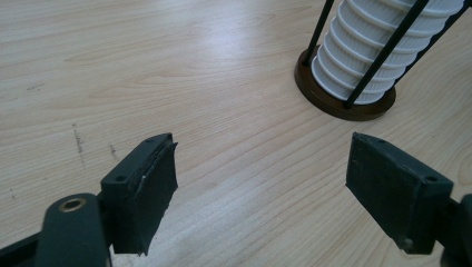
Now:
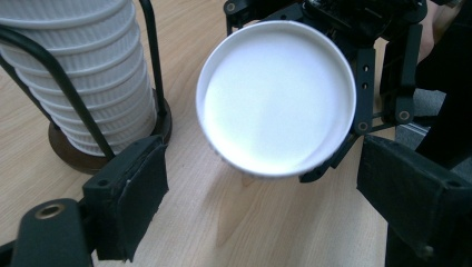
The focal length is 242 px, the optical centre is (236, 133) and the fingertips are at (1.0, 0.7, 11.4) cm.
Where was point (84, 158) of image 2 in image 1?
[322, 94]
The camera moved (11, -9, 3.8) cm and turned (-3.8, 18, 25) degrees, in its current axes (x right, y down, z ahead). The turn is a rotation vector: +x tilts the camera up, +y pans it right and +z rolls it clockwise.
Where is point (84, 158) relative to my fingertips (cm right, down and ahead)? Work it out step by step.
Same point in image 1: (322, 94)
Lens distortion: small
Corrected for the turn = (322, 94) rotated by (3.8, -18, -25) degrees = (219, 64)
Disparity in x = 219 - 84 = 135 px
Pixels from centre = 219 - 236 = -17 px
Depth = (focal length * move right - pixels from centre * move ahead) / disparity = (242 * 11 - (-17) * 3.8) / 135 = (2662 - (-64.6)) / 135 = 2726.6 / 135 = 20.2 cm
Right of the camera ~ -12.9 cm
Down from the camera ~ 2.1 cm
Offset = (right, down, depth) - fingertips = (-12.9, 2.1, 20.2) - (1.0, 0.7, 11.4) = (-13.9, 1.4, 8.8) cm
Between the fingers? no
